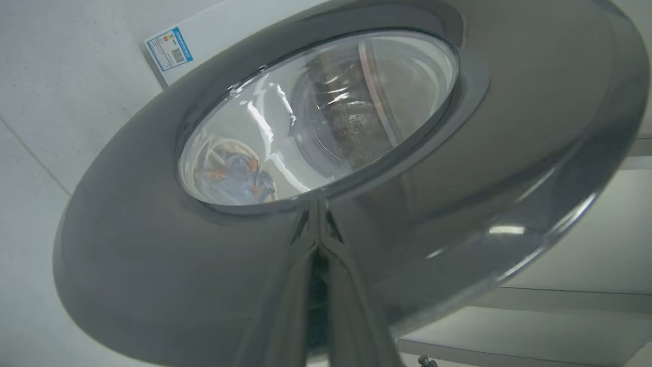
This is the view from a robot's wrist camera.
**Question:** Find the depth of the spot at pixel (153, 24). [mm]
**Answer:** 526 mm

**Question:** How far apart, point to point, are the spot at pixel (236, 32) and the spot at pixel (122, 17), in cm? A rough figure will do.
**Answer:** 32 cm

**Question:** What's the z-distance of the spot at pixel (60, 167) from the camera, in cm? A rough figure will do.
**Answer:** 45 cm

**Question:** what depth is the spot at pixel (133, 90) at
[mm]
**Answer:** 580 mm

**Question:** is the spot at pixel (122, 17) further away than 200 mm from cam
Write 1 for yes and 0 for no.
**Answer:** 1

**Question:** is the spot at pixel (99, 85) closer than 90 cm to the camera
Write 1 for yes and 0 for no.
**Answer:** 1

